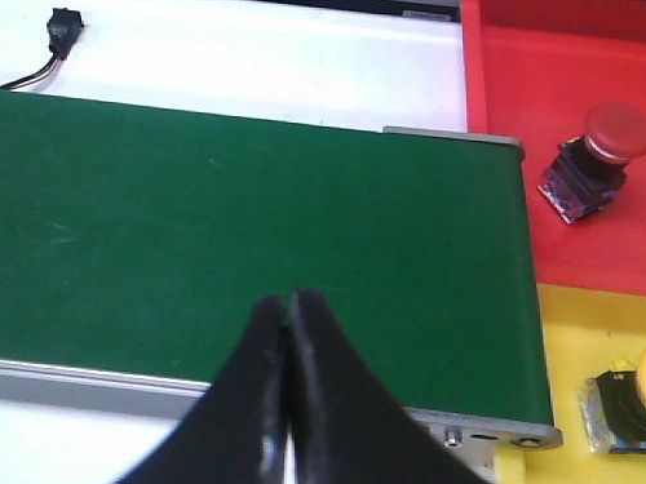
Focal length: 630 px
Relative to the hand, does the flat red plastic tray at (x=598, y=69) fall on the left or right?
right
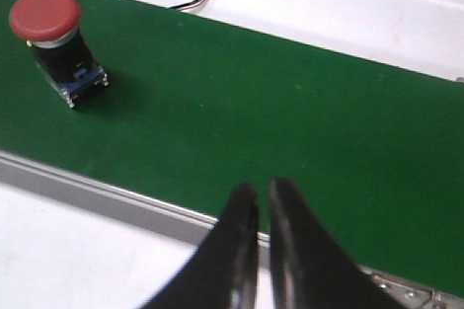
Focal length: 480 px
Relative to the hand, does the red button at (x=53, y=48) fall on the left or right?
left
